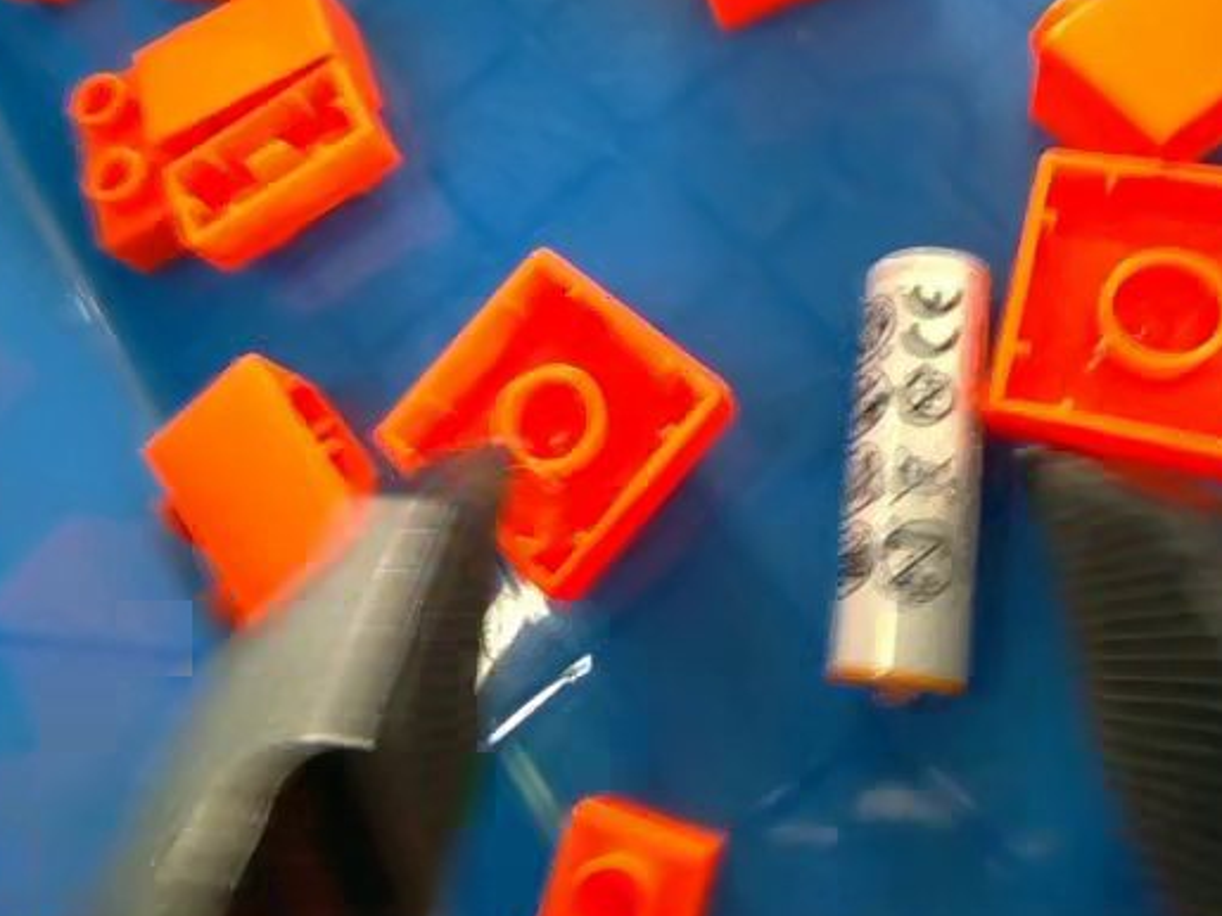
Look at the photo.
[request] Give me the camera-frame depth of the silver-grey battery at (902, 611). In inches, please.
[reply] 4.0 in
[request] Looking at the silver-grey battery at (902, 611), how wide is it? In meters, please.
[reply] 0.015 m
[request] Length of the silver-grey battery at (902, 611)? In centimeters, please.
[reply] 5.2 cm
